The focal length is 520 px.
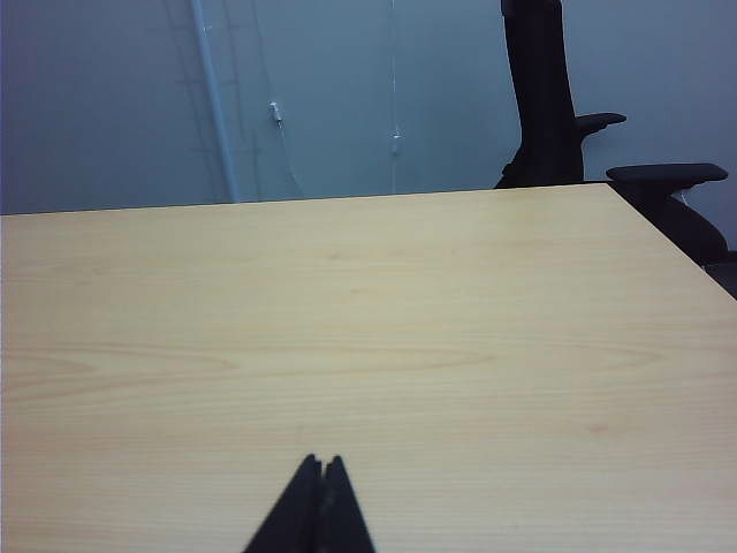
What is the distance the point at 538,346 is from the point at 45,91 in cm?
221.9

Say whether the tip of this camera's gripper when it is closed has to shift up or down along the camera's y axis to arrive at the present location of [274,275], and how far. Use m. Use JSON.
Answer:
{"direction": "up", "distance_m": 0.036}

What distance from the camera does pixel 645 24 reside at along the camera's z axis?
1783 mm

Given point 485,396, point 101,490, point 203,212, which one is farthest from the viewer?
point 203,212

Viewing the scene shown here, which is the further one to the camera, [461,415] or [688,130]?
[688,130]

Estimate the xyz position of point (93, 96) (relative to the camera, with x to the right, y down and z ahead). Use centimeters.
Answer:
(-106.9, -67.9, 200.1)

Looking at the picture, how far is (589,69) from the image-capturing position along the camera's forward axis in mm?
1859

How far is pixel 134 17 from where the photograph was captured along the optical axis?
1.880 meters

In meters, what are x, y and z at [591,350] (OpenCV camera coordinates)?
(0.165, 0.058, 0.401)

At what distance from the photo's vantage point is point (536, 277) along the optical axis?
0.511 meters

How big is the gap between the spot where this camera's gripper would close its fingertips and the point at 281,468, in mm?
238

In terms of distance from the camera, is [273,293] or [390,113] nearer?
[273,293]

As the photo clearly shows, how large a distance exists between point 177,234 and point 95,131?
1710 millimetres

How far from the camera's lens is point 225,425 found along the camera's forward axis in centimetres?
35.1

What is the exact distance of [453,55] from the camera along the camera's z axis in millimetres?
1925

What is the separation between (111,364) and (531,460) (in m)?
0.325

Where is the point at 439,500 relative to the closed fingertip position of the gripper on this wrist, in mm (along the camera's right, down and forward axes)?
(44, 86, 192)

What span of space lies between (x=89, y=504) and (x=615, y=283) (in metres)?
0.449

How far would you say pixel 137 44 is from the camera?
6.306ft

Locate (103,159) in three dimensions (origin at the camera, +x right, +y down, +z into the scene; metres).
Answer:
(-1.093, -0.463, 2.115)

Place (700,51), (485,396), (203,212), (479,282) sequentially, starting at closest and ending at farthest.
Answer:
1. (485,396)
2. (479,282)
3. (203,212)
4. (700,51)

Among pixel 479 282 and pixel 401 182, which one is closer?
pixel 479 282

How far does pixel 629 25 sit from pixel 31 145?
89.10 inches

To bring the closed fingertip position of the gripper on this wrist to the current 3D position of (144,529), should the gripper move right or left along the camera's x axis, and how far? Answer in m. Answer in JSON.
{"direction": "left", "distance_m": 0.115}

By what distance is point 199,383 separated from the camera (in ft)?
1.290

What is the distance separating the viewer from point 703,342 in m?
0.402

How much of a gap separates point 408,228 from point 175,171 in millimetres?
1771
